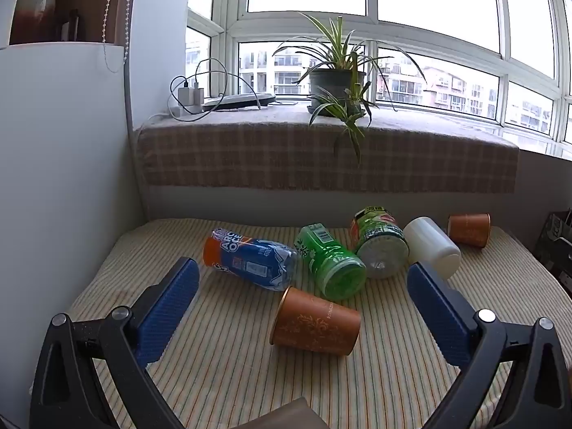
**how far away is the green plastic bottle from the camera in this shot
(Unit: centimeters)**
29.4 centimeters

**Can the hand, opened 3 centimeters, get around the green plastic bottle? Answer yes or no.**
no

**How far does the green plastic bottle at (337, 271) sit from the potted plant at (337, 61) in centimeters?**
48.3 centimeters

**For the striped cloth at (219, 374) and the white container, whose distance to the camera is larger?**
the white container

